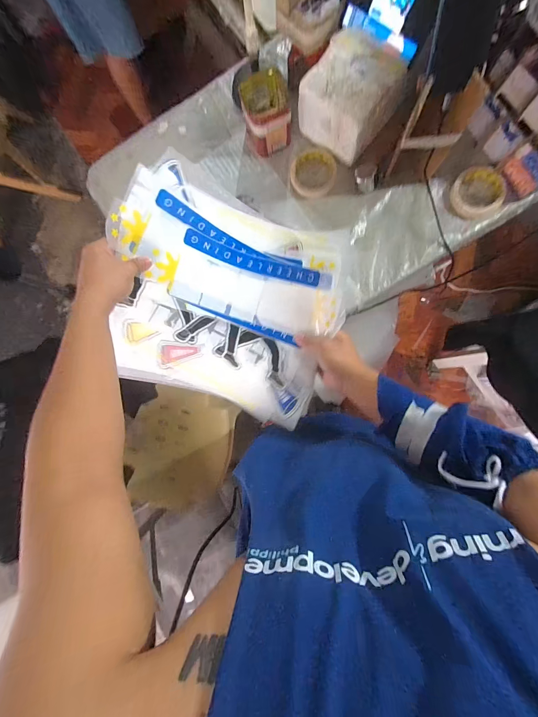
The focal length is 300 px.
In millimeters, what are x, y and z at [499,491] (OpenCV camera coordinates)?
(231, 134, 302)

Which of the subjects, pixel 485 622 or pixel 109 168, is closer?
pixel 485 622

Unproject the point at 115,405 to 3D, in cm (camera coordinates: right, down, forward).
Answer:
(-18.6, 5.7, 36.5)

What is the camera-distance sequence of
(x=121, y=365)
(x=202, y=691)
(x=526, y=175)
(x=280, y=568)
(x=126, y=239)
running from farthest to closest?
1. (x=526, y=175)
2. (x=121, y=365)
3. (x=126, y=239)
4. (x=280, y=568)
5. (x=202, y=691)

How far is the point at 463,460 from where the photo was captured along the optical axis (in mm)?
326

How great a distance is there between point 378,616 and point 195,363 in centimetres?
46.2

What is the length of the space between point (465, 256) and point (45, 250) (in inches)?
85.73

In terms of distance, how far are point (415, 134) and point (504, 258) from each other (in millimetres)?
1087

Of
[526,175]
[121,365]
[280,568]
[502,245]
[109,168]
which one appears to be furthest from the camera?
[502,245]

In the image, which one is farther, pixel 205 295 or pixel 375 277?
pixel 375 277

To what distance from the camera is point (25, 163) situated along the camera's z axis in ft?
4.860

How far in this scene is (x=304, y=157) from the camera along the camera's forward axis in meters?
0.641

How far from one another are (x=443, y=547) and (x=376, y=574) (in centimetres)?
5.1

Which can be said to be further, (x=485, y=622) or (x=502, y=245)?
(x=502, y=245)

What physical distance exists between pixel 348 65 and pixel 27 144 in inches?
68.61

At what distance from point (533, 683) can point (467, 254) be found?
1.612m

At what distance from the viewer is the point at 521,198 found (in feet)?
1.950

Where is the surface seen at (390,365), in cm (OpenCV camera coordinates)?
(56.2, 3.0, 139.1)

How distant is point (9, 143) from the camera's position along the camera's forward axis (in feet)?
4.694

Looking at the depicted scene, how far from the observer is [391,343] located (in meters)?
0.899

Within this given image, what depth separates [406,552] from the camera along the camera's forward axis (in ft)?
0.697

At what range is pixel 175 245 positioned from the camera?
0.494m

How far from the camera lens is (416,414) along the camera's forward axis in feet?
1.251
